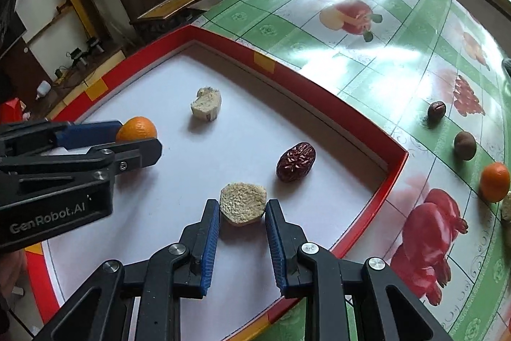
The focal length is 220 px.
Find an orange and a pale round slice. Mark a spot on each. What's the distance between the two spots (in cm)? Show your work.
Orange: at (139, 127), depth ≈ 14.4 cm
Pale round slice: at (243, 201), depth ≈ 12.3 cm
Offset in the image plane ≈ 8.5 cm
Depth offset = 14.4 − 12.3 = 2.1 cm
Total distance = √(offset in the image plane² + depth offset²) = √(8.5² + 2.1²) = 8.8 cm
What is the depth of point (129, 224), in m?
0.137
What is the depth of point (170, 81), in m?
0.218
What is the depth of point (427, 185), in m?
0.122
